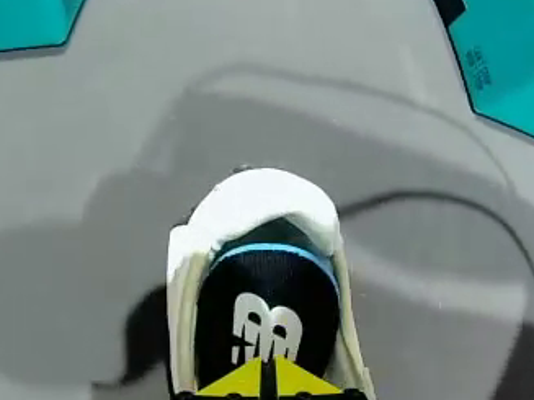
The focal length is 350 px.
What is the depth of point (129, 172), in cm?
21.6
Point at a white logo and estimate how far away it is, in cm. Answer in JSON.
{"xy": [270, 332], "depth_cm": 13.8}
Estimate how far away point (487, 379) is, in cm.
25.8
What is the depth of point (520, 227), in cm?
29.9
